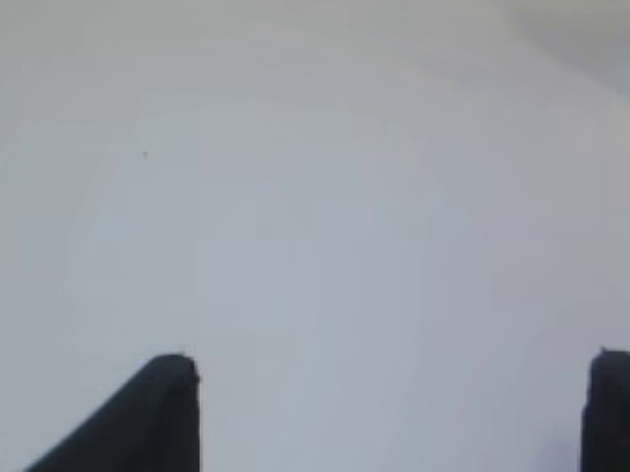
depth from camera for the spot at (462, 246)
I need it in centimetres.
40.1 cm
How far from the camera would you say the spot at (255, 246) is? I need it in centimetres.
40.9 cm
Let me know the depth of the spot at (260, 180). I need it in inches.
16.9 in
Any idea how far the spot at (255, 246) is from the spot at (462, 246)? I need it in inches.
3.7 in
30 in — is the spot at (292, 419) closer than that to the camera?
Yes
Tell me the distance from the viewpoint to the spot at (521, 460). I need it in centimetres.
34.6 cm
